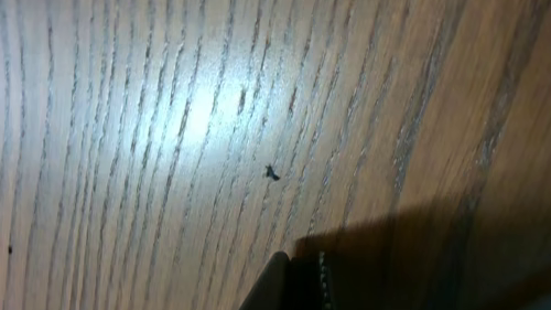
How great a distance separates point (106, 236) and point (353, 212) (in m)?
0.080

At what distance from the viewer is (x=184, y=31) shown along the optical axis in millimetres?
96

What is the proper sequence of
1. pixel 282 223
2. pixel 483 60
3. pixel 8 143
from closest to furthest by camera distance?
pixel 483 60 < pixel 282 223 < pixel 8 143

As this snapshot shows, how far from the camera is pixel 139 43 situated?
0.101m

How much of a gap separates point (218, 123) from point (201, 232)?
0.109 feet

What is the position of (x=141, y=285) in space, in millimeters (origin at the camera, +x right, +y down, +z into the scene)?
(-43, 42, 119)

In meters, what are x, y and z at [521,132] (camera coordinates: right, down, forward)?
(0.055, -0.005, 0.075)

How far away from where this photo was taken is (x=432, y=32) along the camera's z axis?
7.7cm

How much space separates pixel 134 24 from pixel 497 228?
107mm

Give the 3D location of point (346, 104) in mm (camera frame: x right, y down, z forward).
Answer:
(18, -12, 86)

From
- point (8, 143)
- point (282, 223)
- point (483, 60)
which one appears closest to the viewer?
point (483, 60)

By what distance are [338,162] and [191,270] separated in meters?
0.057

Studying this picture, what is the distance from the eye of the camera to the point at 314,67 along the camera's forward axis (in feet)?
0.285

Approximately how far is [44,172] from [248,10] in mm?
86

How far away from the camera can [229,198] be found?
102mm

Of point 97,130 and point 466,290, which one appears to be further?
point 97,130

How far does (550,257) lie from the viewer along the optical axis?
79 millimetres

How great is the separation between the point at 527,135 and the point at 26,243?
157mm

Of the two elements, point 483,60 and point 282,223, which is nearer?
point 483,60

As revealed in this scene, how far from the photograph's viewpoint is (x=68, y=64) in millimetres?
110

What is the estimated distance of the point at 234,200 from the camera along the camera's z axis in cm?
10.2

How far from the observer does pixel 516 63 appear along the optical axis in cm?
7.3

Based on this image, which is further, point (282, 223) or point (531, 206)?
point (282, 223)
